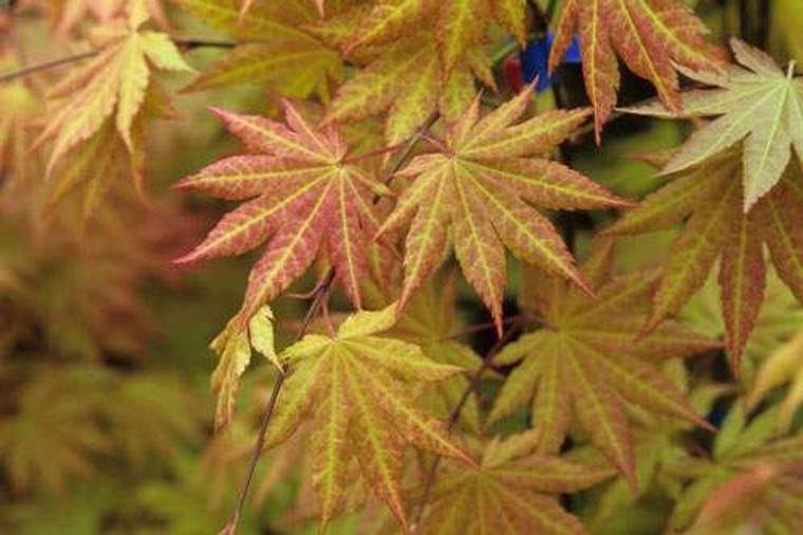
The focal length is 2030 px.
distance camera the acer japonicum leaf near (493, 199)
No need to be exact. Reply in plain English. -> From where the picture was taken, the acer japonicum leaf near (493, 199) is about 511 mm away.
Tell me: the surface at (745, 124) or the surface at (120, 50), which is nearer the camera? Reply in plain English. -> In the comparison between the surface at (745, 124) and the surface at (120, 50), the closer to the camera is the surface at (745, 124).
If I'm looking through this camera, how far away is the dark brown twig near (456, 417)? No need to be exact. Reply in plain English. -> The scene depth at the dark brown twig near (456, 417) is 572 mm.
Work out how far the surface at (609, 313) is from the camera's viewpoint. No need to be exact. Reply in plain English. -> The distance between the lens and the surface at (609, 313) is 584 mm.
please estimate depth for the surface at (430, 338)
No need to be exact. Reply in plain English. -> The surface at (430, 338) sits 583 mm from the camera.
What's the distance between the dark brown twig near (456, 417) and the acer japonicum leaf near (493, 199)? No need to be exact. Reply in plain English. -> In the real scene, the dark brown twig near (456, 417) and the acer japonicum leaf near (493, 199) are separated by 85 mm, point to point.
